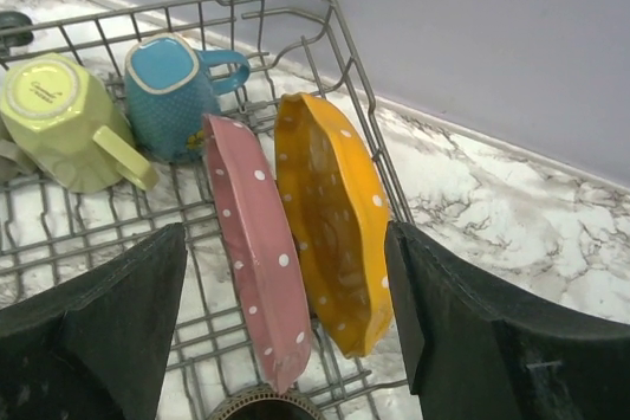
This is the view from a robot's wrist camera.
### What's the approach-axis offset to the orange white-dotted plate located at (x=354, y=199) from the fingertips, in centimetres? A rough figure will do. Return JSON.
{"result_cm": 7}

### The orange white-dotted plate located at (x=354, y=199) on the left side of the tool? Return JSON.
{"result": false}

### how far from the pink plate located at (x=259, y=240) are the gripper tips right now
Report lengths in centimetres. A rough figure will do. Return JSON.
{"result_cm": 9}

